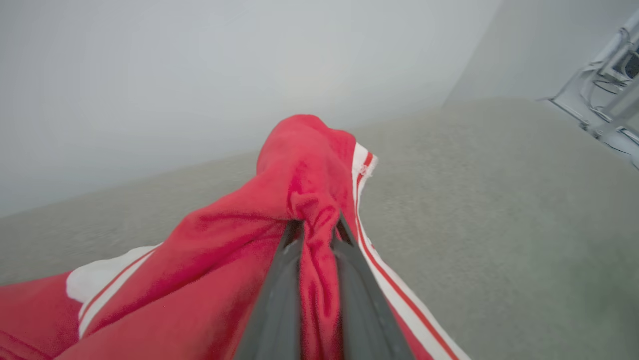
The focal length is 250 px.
need distance point [478, 150] to point [198, 120]
[centimetres] Just the number. Answer: 44
need distance point [515, 335] to point [366, 216]
[centimetres] Just the number. Answer: 17
need distance point [152, 73] to point [542, 122]
[centimetres] Just the number. Answer: 68
Answer this for the image: point [198, 120] closer to the camera than point [542, 122]? Answer: yes
